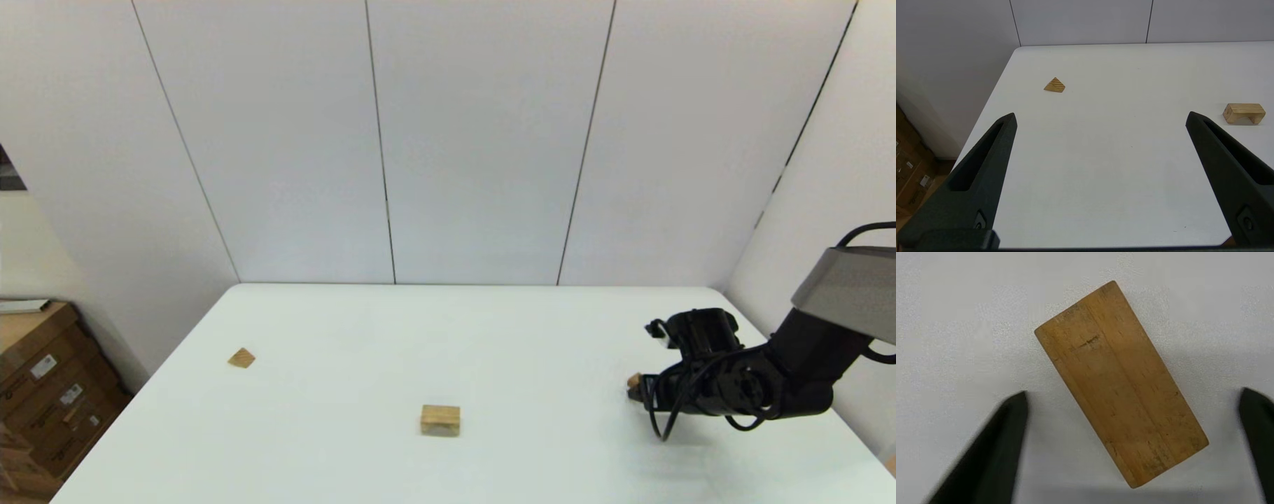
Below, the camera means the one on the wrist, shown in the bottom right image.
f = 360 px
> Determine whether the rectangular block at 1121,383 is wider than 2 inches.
no
